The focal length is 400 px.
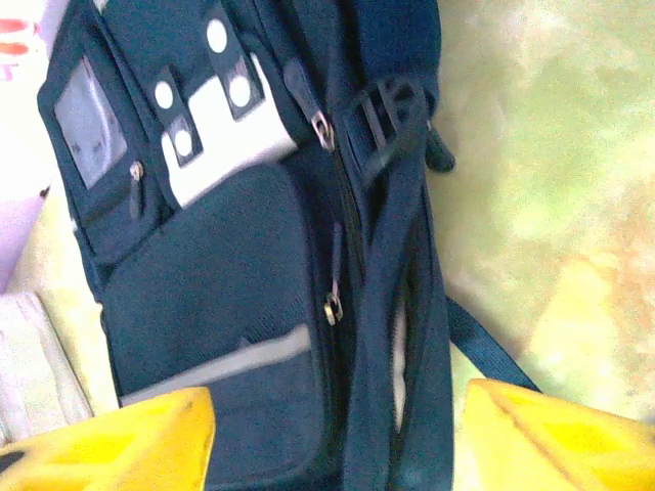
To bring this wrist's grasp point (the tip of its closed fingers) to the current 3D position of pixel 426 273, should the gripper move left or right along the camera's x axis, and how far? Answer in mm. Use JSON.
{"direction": "right", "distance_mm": 35}

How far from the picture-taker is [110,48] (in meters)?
0.27

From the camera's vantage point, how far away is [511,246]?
0.19 m

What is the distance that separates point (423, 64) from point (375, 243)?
7.0 cm

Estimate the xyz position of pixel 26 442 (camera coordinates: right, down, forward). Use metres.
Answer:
(-0.052, 0.034, 0.068)

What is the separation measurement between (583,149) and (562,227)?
0.03 metres

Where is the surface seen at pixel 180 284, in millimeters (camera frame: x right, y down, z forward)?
(-94, 24, 249)

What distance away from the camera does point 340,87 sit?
157mm

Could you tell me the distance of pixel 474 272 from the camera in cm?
19.9

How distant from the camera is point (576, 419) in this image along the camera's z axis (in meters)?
0.07

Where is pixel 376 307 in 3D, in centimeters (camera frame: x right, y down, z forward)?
(1.6, 2.2, 14.2)

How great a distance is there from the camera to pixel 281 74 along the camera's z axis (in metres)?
0.20

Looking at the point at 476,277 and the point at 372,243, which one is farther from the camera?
the point at 476,277

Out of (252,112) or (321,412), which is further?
(252,112)

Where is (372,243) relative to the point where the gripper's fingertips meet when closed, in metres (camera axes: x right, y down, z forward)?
(0.014, -0.037, 0.055)

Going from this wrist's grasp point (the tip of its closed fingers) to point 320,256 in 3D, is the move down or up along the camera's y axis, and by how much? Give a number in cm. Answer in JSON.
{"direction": "up", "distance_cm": 3.2}

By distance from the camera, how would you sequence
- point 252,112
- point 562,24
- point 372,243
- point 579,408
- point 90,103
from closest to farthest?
point 579,408, point 372,243, point 562,24, point 252,112, point 90,103

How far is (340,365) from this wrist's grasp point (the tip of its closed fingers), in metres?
0.09

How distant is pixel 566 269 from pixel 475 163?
6.4 cm

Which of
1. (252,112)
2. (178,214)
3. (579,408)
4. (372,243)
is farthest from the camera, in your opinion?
(178,214)

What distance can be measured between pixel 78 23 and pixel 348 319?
0.29 meters

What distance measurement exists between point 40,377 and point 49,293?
11.7 centimetres

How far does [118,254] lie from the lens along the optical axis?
1.033ft

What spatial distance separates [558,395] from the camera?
0.18 m

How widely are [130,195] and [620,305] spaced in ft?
0.99

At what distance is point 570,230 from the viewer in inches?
6.81
